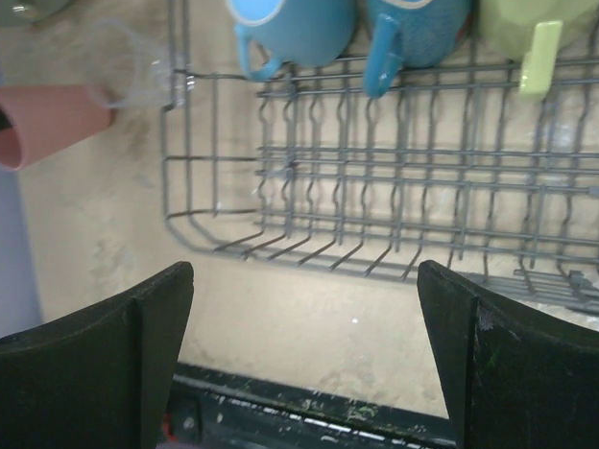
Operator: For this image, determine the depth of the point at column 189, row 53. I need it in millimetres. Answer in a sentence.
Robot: The point at column 189, row 53 appears at a camera distance of 447 mm.
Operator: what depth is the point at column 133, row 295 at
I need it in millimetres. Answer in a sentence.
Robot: Relative to the camera, the point at column 133, row 295 sits at a depth of 106 mm.
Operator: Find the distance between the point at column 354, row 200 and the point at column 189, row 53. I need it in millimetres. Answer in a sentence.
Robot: The direct distance between the point at column 354, row 200 and the point at column 189, row 53 works out to 265 mm.
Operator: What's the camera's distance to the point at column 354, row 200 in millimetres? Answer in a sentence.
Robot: Measured from the camera, the point at column 354, row 200 is 387 mm away.
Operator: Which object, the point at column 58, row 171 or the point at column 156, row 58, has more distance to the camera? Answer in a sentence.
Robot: Between the point at column 58, row 171 and the point at column 156, row 58, the more distant from the lens is the point at column 58, row 171.
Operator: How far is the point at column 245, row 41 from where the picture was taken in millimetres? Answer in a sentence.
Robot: From where the picture was taken, the point at column 245, row 41 is about 315 mm away.
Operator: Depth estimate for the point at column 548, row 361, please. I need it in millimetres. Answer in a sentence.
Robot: The estimated depth of the point at column 548, row 361 from the camera is 67 mm.
